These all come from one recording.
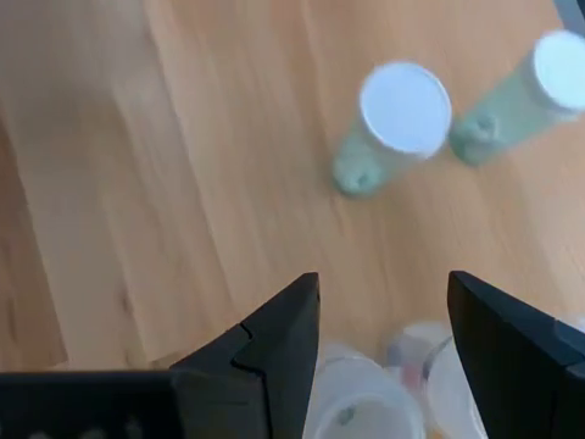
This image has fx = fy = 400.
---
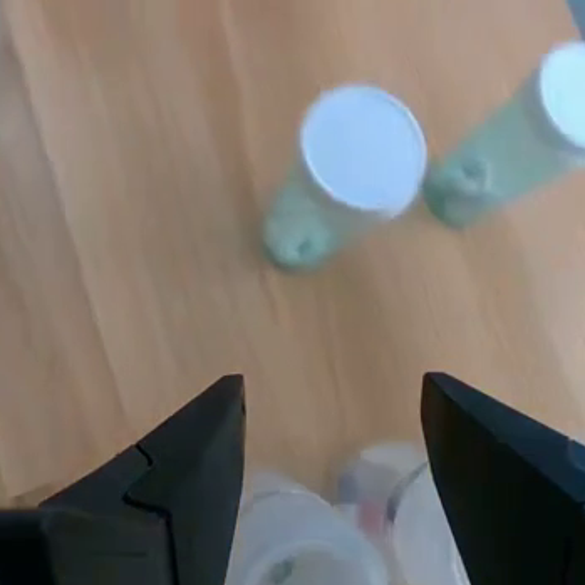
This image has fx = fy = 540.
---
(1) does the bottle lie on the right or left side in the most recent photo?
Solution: Right
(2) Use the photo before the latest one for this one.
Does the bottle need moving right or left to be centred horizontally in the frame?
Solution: Left
